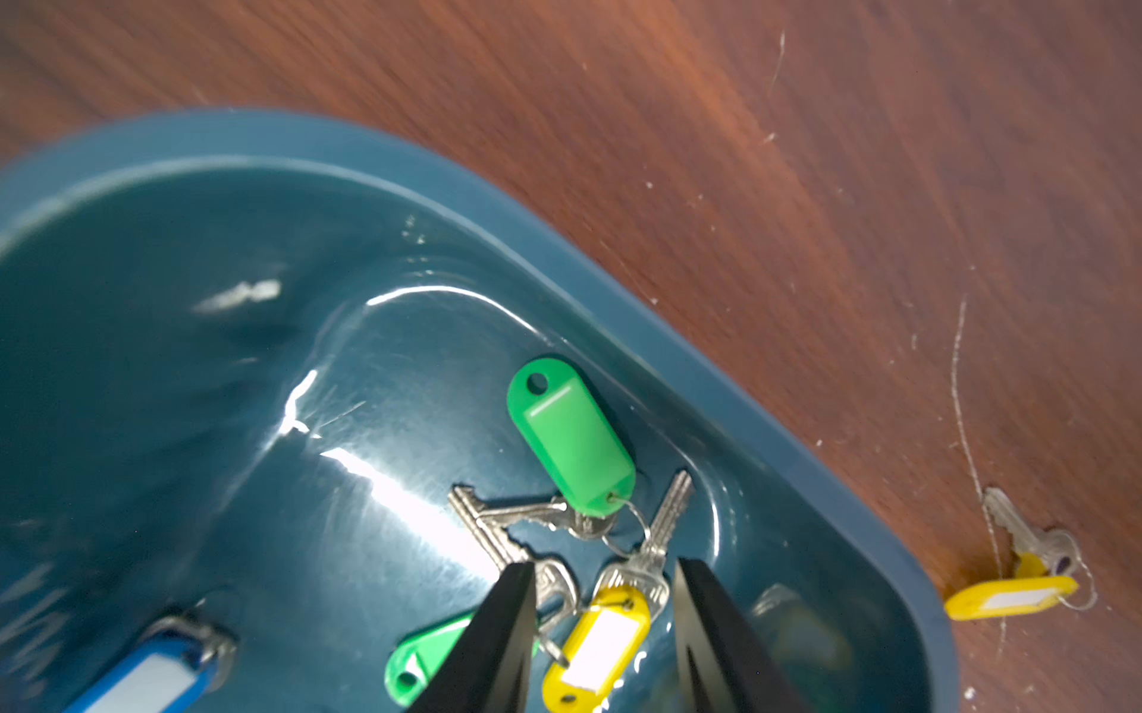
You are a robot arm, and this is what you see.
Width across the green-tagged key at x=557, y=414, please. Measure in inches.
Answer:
0.9 in
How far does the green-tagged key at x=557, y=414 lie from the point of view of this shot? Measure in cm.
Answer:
11.8 cm
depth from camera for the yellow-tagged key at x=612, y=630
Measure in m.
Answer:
0.129 m
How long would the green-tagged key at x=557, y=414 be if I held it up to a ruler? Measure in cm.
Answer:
5.1 cm
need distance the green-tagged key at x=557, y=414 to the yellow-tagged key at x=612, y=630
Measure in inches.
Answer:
2.7 in
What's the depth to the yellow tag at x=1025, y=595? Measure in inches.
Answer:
5.8 in
